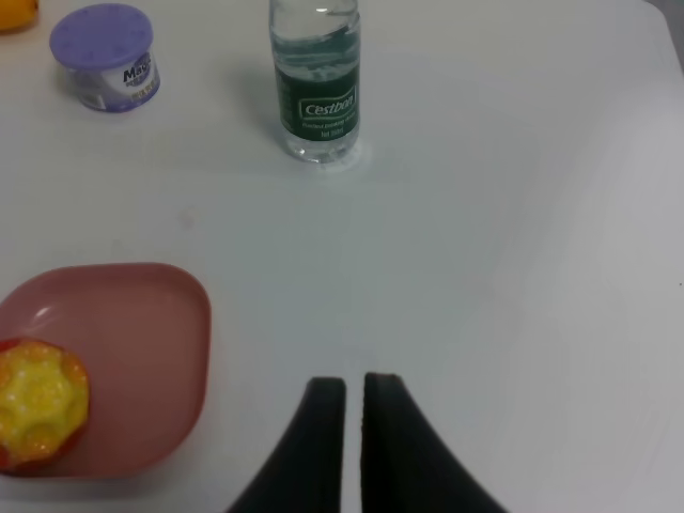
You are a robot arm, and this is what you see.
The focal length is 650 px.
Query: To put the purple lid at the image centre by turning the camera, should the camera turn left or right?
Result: left
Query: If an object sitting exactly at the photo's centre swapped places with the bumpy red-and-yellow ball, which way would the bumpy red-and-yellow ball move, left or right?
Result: right
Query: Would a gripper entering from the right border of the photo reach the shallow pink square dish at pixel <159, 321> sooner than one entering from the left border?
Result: no
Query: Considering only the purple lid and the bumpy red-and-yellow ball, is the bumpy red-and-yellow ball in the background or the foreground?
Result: the foreground
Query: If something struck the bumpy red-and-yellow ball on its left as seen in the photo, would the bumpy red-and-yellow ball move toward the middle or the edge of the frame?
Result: the middle
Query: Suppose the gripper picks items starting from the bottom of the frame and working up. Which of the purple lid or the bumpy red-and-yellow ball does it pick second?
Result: the purple lid
